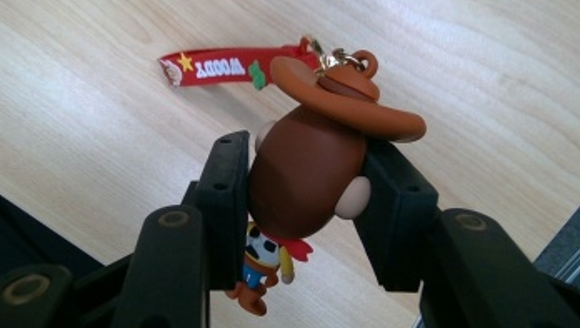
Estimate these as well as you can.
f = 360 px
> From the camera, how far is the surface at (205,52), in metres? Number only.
0.195
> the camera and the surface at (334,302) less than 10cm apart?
no
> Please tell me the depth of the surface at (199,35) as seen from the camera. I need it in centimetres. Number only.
20.9
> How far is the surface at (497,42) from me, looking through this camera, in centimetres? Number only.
21.7
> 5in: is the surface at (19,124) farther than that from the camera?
yes
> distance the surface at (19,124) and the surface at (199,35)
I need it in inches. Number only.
4.9
